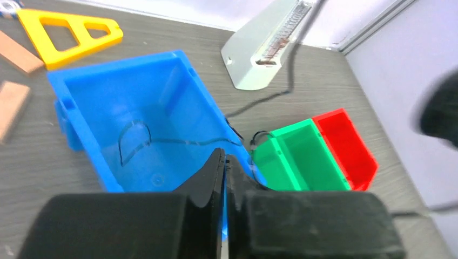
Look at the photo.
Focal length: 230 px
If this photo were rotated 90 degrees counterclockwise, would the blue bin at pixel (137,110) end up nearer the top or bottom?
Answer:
Bottom.
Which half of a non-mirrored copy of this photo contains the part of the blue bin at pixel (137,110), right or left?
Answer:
Left.
